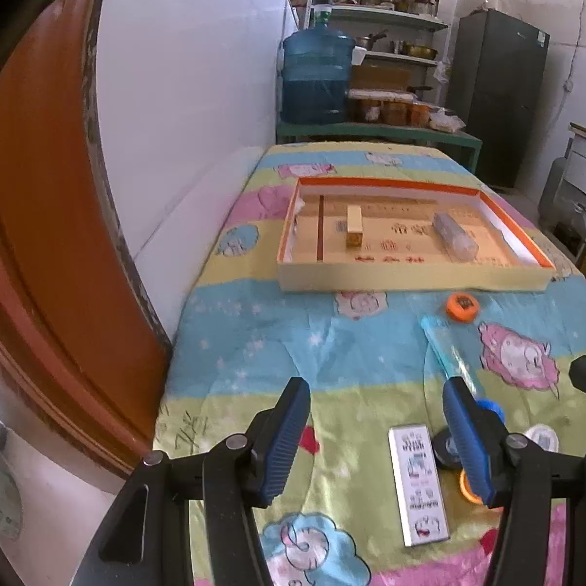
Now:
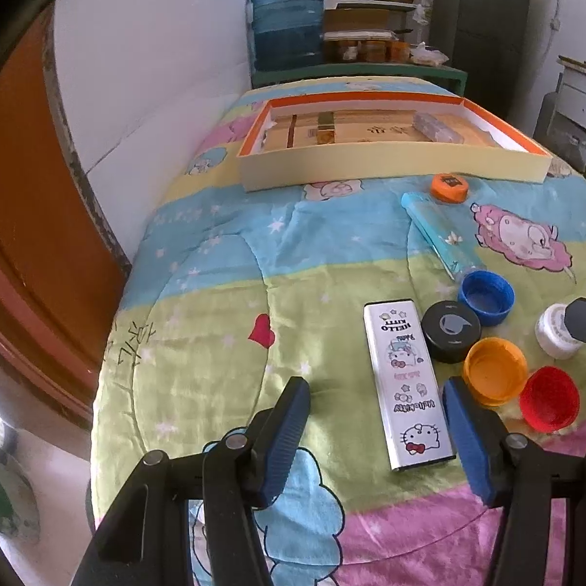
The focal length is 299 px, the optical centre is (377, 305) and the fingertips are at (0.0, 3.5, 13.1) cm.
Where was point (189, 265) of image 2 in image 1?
[235, 366]
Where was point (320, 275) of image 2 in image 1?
[354, 394]
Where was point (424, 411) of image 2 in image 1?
[430, 508]
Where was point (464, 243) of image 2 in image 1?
[470, 369]
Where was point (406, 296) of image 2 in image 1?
[421, 420]
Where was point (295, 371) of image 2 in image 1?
[336, 474]
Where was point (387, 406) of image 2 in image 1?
[404, 504]
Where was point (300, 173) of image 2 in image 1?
[332, 283]
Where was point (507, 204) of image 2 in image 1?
[510, 321]
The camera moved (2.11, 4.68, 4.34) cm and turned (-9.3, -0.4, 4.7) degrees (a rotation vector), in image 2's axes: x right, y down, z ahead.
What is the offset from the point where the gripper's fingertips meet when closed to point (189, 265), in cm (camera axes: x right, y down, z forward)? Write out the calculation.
Match in image 1: (235, 366)
Lens distortion: too large to triangulate
Depth ≈ 16.6 cm
Right of the camera ≈ -12.3 cm
Down from the camera ≈ -2.6 cm
Offset = (right, down, depth) - fingertips = (-12.3, -2.6, 16.6) - (0.0, 3.5, 13.1) = (-12.3, -6.1, 3.5) cm
Would closing now pinch that exact spot? no
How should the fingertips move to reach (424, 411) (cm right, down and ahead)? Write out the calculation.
Match in image 1: (430, 508)
Lens distortion: too large to triangulate
Depth ≈ 11.2 cm
Right of the camera ≈ 1.9 cm
Down from the camera ≈ 4.2 cm
Offset = (right, down, depth) - fingertips = (1.9, 4.2, 11.2) - (0.0, 3.5, 13.1) = (1.9, 0.7, -1.9) cm
Would closing now pinch that exact spot? yes
